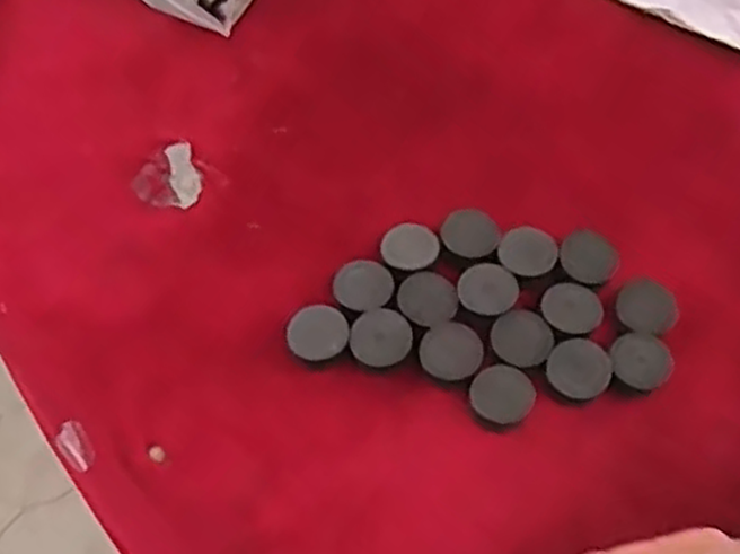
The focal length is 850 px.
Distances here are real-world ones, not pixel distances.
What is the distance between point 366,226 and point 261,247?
2.46 inches

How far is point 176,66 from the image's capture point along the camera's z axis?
572 mm

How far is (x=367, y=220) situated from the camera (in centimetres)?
50.6

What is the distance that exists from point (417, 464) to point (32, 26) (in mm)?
389

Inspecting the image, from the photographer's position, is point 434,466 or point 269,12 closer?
point 434,466

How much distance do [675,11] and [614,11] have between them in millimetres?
40

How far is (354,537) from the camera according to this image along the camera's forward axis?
1.380 feet

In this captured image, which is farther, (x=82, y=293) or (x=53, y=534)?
(x=53, y=534)

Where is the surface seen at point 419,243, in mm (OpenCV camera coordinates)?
(28, -19, 482)

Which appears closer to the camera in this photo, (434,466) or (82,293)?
(434,466)

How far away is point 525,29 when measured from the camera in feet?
1.92

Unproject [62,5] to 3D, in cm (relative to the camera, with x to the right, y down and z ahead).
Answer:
(-20.5, -18.0, 58.7)

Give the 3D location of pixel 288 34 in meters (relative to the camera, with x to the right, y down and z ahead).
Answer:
(-0.054, -0.161, 0.583)

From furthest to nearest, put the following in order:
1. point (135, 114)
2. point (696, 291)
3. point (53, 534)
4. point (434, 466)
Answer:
point (53, 534) > point (135, 114) > point (696, 291) > point (434, 466)

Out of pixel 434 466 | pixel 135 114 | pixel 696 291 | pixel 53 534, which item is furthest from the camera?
pixel 53 534

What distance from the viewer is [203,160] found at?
530mm

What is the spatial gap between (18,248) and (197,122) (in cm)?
13.4

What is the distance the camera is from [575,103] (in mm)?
560

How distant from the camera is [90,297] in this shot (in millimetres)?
488

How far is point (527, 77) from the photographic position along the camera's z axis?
569mm

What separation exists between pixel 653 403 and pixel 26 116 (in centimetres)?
41.8

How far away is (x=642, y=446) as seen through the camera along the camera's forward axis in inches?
17.30

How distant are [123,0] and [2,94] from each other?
0.331ft
